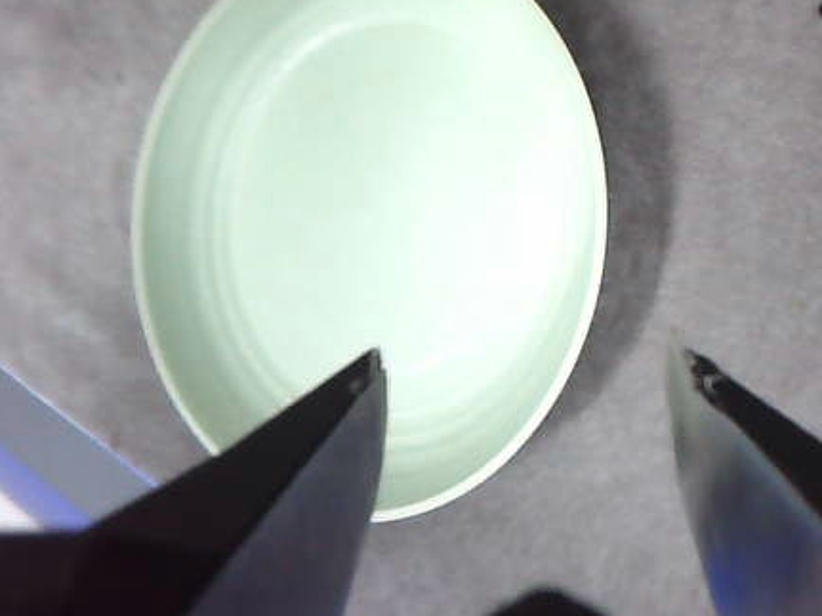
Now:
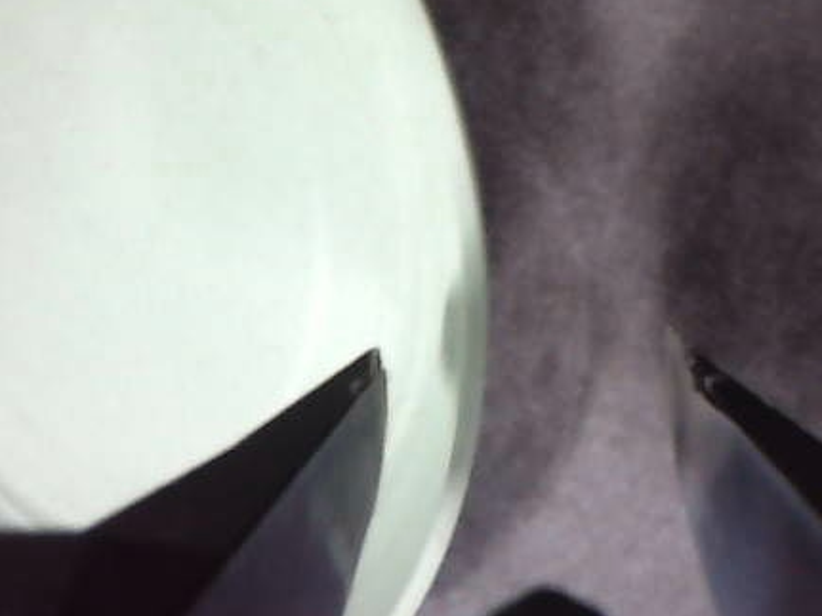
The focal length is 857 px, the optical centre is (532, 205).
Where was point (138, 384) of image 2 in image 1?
[396, 311]
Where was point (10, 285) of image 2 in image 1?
[322, 263]
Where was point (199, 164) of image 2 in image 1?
[443, 178]
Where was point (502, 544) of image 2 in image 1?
[610, 378]
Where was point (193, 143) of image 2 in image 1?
[441, 167]
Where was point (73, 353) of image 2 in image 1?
[357, 299]
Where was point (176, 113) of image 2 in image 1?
[432, 152]
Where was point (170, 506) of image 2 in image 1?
on the gripper
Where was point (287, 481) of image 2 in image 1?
on the gripper
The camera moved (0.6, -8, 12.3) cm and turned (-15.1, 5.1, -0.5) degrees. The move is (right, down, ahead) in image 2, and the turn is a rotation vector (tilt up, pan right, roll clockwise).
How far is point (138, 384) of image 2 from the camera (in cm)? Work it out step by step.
Match in image 1: (396, 311)
Lens distortion: small
Corrected for the turn = (396, 311) rotated by (15.1, -5.1, 0.5) degrees = (316, 82)
Parallax in y = 82 - 384 = -302 px
Pixels from centre = 82 - 205 = -123 px
Depth = (focal length * move down - pixels from centre * move ahead) / parallax = (857 * (-8) - (-123) * 12.3) / (-302) = (-6856 - (-1512.9)) / (-302) = -5343.1 / (-302) = 17.7 cm
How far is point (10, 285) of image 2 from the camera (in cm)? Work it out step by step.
Match in image 1: (322, 263)
Lens distortion: small
Corrected for the turn = (322, 263) rotated by (15.1, -5.1, 0.5) degrees = (235, 31)
Parallax in y = 31 - 285 = -254 px
Pixels from centre = 31 - 205 = -174 px
Depth = (focal length * move down - pixels from centre * move ahead) / parallax = (857 * (-8) - (-174) * 12.3) / (-254) = (-6856 - (-2140.2)) / (-254) = -4715.8 / (-254) = 18.6 cm
